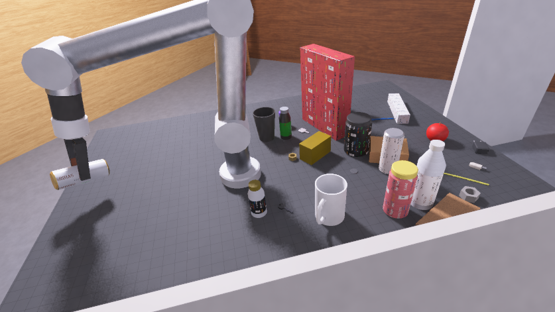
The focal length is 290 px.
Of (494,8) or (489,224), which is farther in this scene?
(494,8)

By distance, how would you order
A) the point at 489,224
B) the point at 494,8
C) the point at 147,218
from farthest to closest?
the point at 494,8
the point at 147,218
the point at 489,224

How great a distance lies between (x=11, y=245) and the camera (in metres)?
1.927

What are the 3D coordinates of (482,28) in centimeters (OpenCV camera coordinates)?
(123.4, -77.1, 176.5)

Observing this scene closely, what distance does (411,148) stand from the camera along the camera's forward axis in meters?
0.972

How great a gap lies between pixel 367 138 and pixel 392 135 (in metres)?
0.122

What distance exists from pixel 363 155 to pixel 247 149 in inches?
14.96

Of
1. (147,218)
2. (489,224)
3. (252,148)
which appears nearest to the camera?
(489,224)

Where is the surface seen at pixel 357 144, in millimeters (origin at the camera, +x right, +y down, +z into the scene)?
(252, -38, 921)

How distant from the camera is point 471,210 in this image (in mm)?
695

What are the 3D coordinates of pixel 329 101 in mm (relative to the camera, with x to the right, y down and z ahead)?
(177, -185, 995)

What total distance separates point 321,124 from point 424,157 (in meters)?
0.452

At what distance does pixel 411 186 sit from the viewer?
667 millimetres

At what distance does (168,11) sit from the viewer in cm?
63.3

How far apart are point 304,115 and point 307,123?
3.4 centimetres

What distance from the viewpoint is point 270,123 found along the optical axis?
1028mm

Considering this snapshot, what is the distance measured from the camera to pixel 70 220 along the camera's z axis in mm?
820

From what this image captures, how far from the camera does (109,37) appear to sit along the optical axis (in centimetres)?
64.2

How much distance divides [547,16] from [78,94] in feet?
8.310

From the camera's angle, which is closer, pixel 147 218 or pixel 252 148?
pixel 147 218

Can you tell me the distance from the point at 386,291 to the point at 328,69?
73.8cm

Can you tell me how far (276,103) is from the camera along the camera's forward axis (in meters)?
1.331
